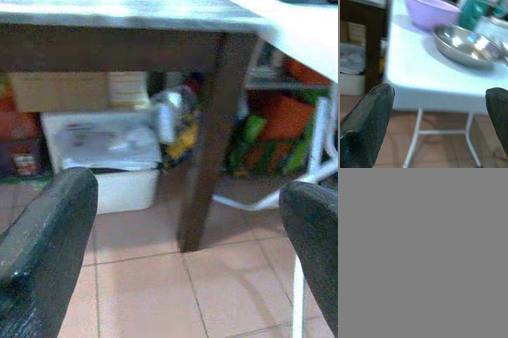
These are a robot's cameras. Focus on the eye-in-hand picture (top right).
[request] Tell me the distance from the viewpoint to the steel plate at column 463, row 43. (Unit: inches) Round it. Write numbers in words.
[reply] Thirteen inches
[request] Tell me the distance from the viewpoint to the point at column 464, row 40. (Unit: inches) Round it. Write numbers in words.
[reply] Thirteen inches
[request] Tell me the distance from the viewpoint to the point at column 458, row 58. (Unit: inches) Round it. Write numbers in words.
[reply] Ten inches
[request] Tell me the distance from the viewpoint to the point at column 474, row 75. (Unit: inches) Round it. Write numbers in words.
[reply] Nine inches
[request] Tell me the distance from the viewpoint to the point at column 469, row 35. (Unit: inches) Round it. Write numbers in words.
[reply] Thirteen inches
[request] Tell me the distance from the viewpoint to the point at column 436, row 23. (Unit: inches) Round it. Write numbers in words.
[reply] Thirteen inches
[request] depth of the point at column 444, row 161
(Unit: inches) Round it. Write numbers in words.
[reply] Thirty-four inches
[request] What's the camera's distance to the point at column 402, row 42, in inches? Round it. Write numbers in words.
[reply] Eleven inches
